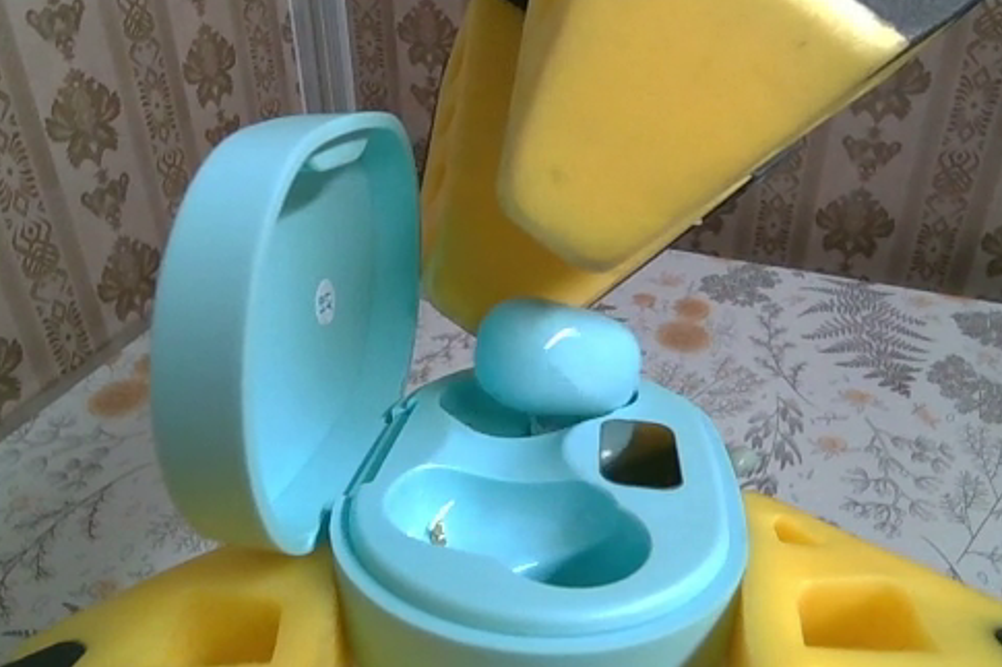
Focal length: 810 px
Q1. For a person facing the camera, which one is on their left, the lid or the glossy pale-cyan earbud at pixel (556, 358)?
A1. the glossy pale-cyan earbud

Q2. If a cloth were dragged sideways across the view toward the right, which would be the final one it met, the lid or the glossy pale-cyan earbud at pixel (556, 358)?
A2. the glossy pale-cyan earbud

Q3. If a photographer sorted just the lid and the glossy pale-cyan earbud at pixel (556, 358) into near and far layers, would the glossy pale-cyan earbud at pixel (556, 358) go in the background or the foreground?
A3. the background

